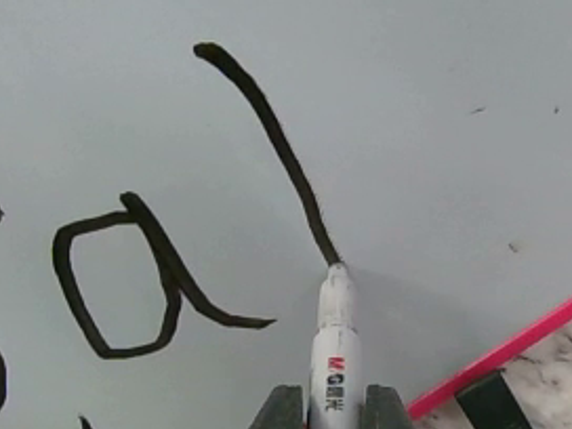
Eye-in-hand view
Operator: Range to the surface at (188, 406)? Answer in a sentence.
Robot: The distance between the lens and the surface at (188, 406) is 200 millimetres.
Operator: Work out how far the surface at (318, 406) is from the surface at (188, 406). Answer in a sentence.
Robot: The vector from the surface at (318, 406) to the surface at (188, 406) has a length of 67 millimetres.
Operator: Figure out the depth difference between the surface at (263, 358) and the closer surface at (28, 7)
Answer in a sentence.
Robot: Behind the surface at (28, 7), at a greater camera distance, sits the surface at (263, 358), by 48 millimetres.
Operator: Along the viewing direction, how far away is the surface at (318, 406)? Answer in a sentence.
Robot: The photo places the surface at (318, 406) at a depth of 140 millimetres.
